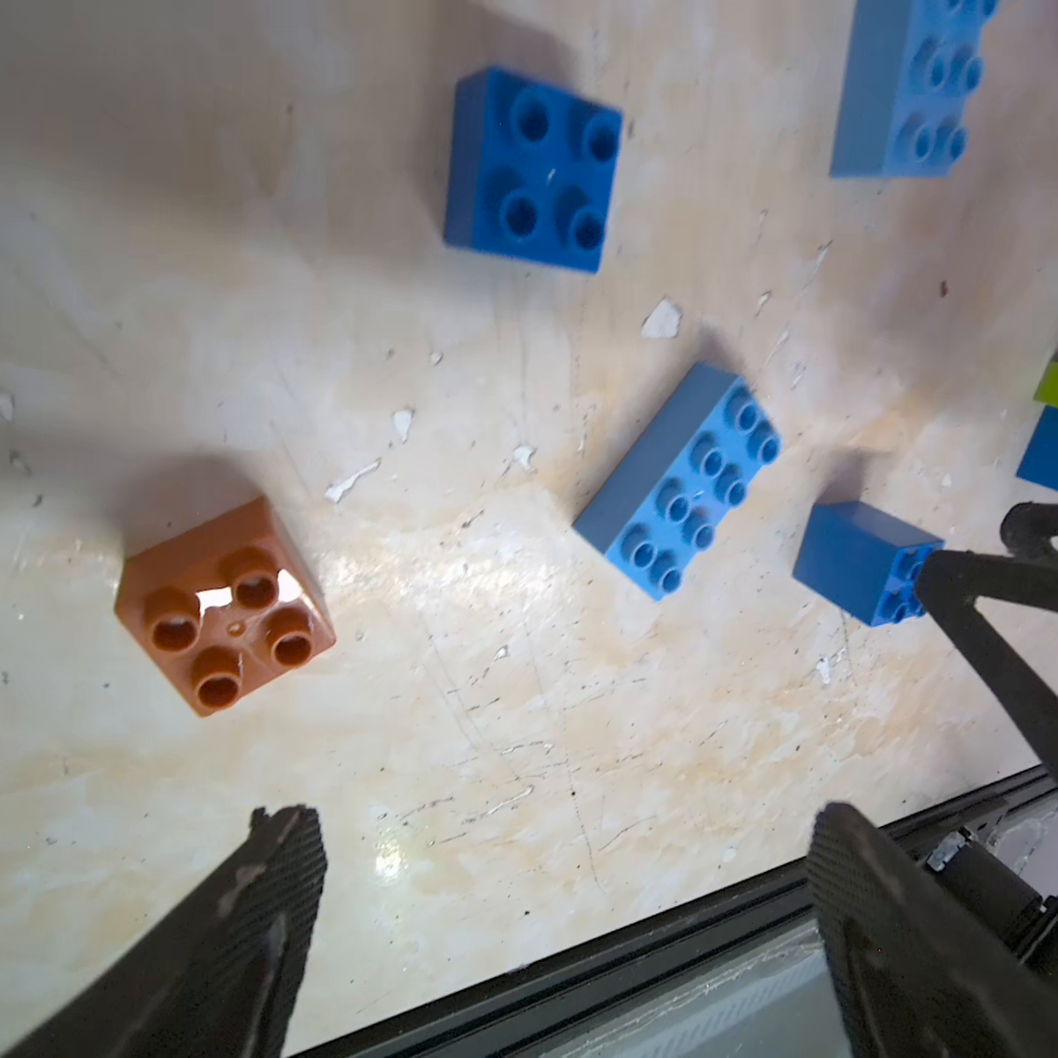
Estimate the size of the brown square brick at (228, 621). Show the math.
Actual span ≈ 3.6 cm
Edges: (179, 535), (265, 684)
Span in pixels = √((265 - 179)² + (684 - 535)²) = 172 px
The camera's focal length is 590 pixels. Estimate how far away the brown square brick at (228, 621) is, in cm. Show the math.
Distance = focal length · actual span / span in pixels = 590 · 3.6 / 172 = 12.3 cm
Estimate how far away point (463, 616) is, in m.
0.18
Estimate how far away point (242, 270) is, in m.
0.12
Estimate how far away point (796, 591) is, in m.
0.26
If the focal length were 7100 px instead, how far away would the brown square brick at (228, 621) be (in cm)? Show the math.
Distance = focal length · actual span / span in pixels = 7100 · 3.6 / 172 = 148.6 cm
